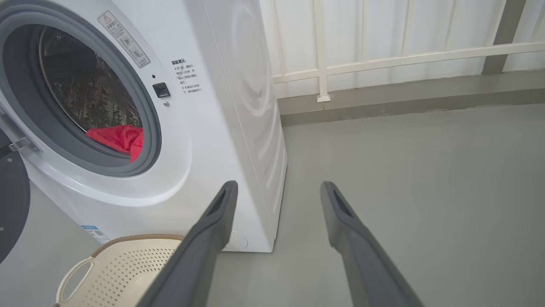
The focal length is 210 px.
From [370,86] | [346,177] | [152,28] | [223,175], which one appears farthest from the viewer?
[370,86]

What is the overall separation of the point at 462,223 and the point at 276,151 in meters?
0.499

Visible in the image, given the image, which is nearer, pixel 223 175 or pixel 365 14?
pixel 223 175

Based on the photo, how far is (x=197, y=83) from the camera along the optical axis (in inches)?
11.06

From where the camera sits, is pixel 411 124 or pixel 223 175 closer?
pixel 223 175

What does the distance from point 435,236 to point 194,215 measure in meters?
0.557

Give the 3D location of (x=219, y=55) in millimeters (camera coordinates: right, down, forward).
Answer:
(-75, -142, 299)

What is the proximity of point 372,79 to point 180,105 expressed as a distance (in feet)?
3.385

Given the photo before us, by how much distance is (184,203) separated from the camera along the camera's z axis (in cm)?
43.9

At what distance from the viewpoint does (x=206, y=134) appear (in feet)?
1.069

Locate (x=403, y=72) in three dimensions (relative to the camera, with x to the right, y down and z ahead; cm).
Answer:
(65.9, -40.2, 101.6)

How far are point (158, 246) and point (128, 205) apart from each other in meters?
0.125

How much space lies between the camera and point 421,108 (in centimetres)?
91.0

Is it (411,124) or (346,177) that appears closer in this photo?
(346,177)

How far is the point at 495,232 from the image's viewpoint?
44.7 centimetres

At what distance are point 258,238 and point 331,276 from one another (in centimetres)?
18.2

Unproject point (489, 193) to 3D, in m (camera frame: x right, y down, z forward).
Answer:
(0.583, 0.106, 0.530)

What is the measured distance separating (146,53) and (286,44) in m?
0.803

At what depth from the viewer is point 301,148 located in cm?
89.0

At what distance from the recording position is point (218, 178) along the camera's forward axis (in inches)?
14.87

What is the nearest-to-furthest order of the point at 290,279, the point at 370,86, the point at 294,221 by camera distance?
the point at 290,279 < the point at 294,221 < the point at 370,86

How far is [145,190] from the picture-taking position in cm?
46.3

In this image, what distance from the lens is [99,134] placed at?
0.470 meters
